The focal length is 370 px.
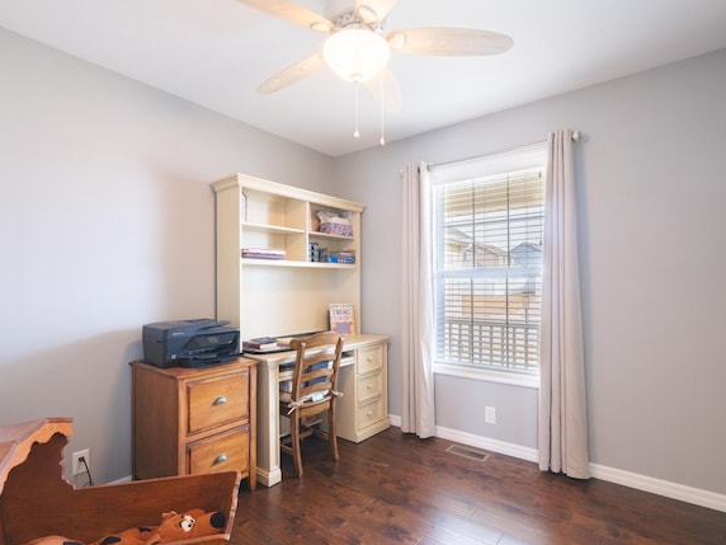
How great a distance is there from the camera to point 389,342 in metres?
3.36

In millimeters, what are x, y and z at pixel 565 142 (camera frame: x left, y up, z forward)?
(-1326, 846, 2488)

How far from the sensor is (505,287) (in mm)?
2842

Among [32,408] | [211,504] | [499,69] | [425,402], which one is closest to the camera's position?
[211,504]

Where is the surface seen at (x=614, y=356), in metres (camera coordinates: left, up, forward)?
(-1.59, -0.53, 2.36)

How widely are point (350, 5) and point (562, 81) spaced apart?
1655 millimetres

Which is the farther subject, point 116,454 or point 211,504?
point 116,454

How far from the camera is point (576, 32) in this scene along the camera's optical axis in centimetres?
196

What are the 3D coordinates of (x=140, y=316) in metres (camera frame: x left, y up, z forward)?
(1.41, -0.28, 2.36)

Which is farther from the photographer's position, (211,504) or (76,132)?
(76,132)

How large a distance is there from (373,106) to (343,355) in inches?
74.8

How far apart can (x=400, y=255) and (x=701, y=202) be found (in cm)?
200

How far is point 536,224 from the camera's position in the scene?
2748 mm

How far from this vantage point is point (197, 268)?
2.65m

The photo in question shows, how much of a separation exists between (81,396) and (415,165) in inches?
110

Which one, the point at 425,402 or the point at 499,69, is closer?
the point at 499,69

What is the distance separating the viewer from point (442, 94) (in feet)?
8.49

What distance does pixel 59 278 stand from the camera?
2.03 meters

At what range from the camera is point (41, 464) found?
1347mm

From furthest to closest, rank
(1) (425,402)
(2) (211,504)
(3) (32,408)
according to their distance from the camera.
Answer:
(1) (425,402), (3) (32,408), (2) (211,504)

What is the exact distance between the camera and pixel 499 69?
2281 mm

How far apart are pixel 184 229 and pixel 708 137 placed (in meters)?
3.24

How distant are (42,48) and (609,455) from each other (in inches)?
159
